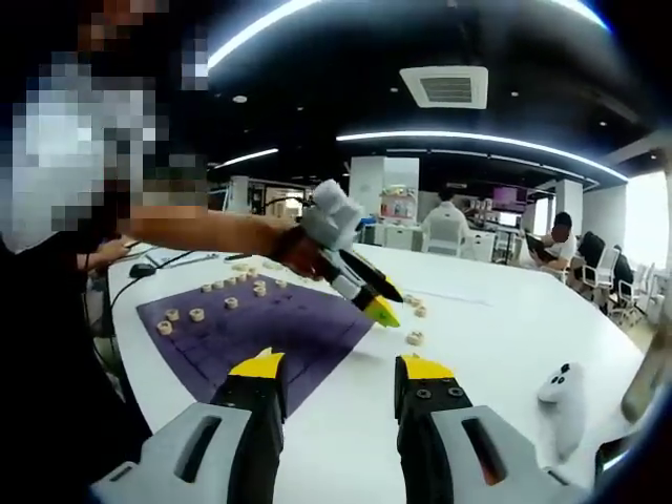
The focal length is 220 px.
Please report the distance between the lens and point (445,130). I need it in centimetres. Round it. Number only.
312
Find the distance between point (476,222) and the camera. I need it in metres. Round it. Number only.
4.68
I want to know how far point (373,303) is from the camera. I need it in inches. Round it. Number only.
11
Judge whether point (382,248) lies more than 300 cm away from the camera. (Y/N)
N
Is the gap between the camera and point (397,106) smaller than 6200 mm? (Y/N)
Y
